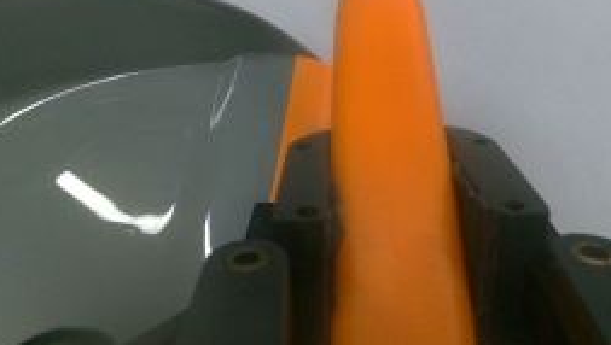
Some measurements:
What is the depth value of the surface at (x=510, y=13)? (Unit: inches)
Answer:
approx. 8.5 in
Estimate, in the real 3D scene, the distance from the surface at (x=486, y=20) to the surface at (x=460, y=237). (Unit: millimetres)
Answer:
approx. 156 mm
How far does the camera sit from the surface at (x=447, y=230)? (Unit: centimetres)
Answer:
approx. 8.6 cm
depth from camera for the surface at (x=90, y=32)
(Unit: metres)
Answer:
approx. 0.186 m
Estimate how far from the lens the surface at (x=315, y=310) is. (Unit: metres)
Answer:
approx. 0.080 m
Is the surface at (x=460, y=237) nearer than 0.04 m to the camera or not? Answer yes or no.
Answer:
no
